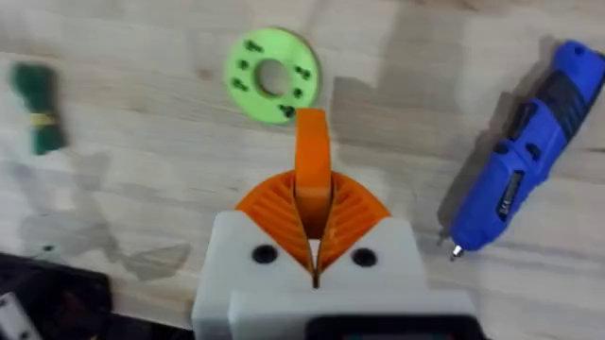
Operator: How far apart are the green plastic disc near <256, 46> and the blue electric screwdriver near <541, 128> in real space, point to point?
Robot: roughly 26.4cm
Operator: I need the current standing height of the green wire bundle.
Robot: roughly 2.6cm
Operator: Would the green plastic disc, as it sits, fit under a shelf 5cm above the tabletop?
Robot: yep
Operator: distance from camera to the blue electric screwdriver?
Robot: roughly 29.7cm
